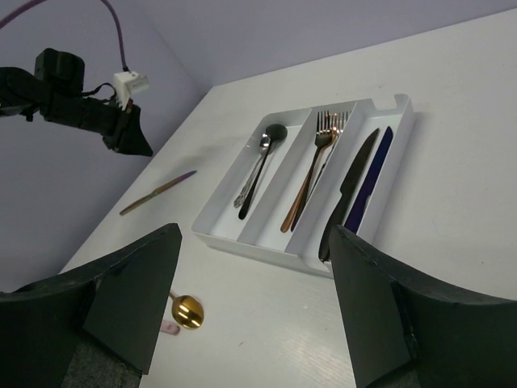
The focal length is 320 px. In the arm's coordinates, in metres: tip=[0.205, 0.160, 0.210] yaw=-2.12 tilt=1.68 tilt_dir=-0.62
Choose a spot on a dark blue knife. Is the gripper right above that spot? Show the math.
Dark blue knife: at (358, 208)
Spot straight below the gripper: (384, 365)
Error right in the picture ≈ 0.017 m (measured parallel to the ground, though from here the point appears left of the landing spot)
Error up in the picture ≈ 0.168 m
Picture right, in the arm's axes = (cos(yaw), sin(yaw)) = (cos(-2.12), sin(-2.12)) = (-0.522, -0.853)
Picture up, in the arm's axes = (-sin(yaw), cos(yaw)) = (0.853, -0.522)
Move = error right × picture right + error up × picture up = 0.017 × (-0.522, -0.853) + 0.168 × (0.853, -0.522) = (0.134, -0.102) m
Target = tip + move = (0.205, 0.160) + (0.134, -0.102) = (0.339, 0.058) m
Length of the move = √(0.134² + (-0.102)²) = 0.168 m
Lined up (within 0.02 m)? 0.168 ≥ 0.02, so no
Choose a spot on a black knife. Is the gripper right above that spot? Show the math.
Black knife: at (354, 174)
Spot straight below the gripper: (384, 365)
Error right in the picture ≈ 0.025 m (measured parallel to the ground, though from here the point appears left of the landing spot)
Error up in the picture ≈ 0.225 m
Picture right, in the arm's axes = (cos(yaw), sin(yaw)) = (cos(-2.12), sin(-2.12)) = (-0.522, -0.853)
Picture up, in the arm's axes = (-sin(yaw), cos(yaw)) = (0.853, -0.522)
Move = error right × picture right + error up × picture up = 0.025 × (-0.522, -0.853) + 0.225 × (0.853, -0.522) = (0.179, -0.139) m
Target = tip + move = (0.205, 0.160) + (0.179, -0.139) = (0.384, 0.021) m
Length of the move = √(0.179² + (-0.139)²) = 0.227 m
Lined up (within 0.02 m)? 0.227 ≥ 0.02, so no
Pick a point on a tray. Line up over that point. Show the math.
Tray: at (255, 238)
Spot straight below the gripper: (384, 365)
Error right in the picture ≈ -0.125 m
Error up in the picture ≈ 0.181 m
Picture right, in the arm's axes = (cos(yaw), sin(yaw)) = (cos(-2.12), sin(-2.12)) = (-0.522, -0.853)
Picture up, in the arm's axes = (-sin(yaw), cos(yaw)) = (0.853, -0.522)
Move = error right × picture right + error up × picture up = -0.125 × (-0.522, -0.853) + 0.181 × (0.853, -0.522) = (0.220, 0.012) m
Target = tip + move = (0.205, 0.160) + (0.220, 0.012) = (0.425, 0.172) m
Length of the move = √(0.220² + 0.012²) = 0.220 m
Lined up before the move (within 0.02 m)? 0.220 ≥ 0.02, so no
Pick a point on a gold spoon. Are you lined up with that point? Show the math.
Gold spoon: at (187, 310)
Spot straight below the gripper: (384, 365)
Error right in the picture ≈ -0.226 m
Error up in the picture ≈ 0.101 m
Picture right, in the arm's axes = (cos(yaw), sin(yaw)) = (cos(-2.12), sin(-2.12)) = (-0.522, -0.853)
Picture up, in the arm's axes = (-sin(yaw), cos(yaw)) = (0.853, -0.522)
Move = error right × picture right + error up × picture up = -0.226 × (-0.522, -0.853) + 0.101 × (0.853, -0.522) = (0.204, 0.140) m
Target = tip + move = (0.205, 0.160) + (0.204, 0.140) = (0.409, 0.300) m
Length of the move = √(0.204² + 0.140²) = 0.247 m
Lined up (within 0.02 m)? 0.247 ≥ 0.02, so no
